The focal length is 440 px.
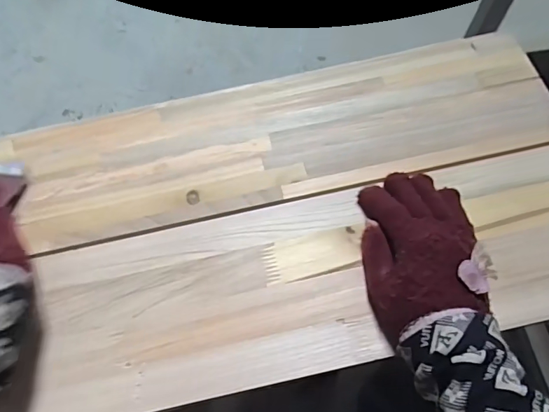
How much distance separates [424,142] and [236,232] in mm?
213

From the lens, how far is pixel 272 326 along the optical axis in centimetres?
38.3

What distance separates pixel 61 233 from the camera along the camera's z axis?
16.81 inches

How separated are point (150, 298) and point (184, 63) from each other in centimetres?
86.8

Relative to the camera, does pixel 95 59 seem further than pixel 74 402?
Yes

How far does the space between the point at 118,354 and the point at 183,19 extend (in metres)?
1.042

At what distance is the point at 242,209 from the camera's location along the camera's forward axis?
431mm

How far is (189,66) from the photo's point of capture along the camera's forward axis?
1.122 meters

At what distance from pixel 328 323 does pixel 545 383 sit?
421 mm

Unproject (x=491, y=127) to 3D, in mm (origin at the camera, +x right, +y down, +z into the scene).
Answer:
(223, -81, 457)

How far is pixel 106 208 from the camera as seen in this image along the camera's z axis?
438 mm

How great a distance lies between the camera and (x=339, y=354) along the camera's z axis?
1.228 ft

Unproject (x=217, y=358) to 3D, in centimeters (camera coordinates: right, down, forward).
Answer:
(-4.9, 13.1, 37.6)

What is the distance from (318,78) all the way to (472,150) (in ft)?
0.588

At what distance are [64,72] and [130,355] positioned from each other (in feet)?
3.189

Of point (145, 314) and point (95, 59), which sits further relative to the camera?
point (95, 59)

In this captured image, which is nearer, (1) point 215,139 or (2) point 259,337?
(2) point 259,337

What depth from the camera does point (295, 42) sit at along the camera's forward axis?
117.4cm

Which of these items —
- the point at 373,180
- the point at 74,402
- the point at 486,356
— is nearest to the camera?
the point at 486,356

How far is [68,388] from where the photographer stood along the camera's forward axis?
36.7cm

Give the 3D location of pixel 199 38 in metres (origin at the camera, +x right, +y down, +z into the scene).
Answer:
(-0.204, -0.456, 1.196)

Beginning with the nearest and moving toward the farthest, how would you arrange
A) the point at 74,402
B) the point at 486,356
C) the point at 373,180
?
the point at 486,356 → the point at 74,402 → the point at 373,180

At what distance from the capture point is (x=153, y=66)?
1.125 metres
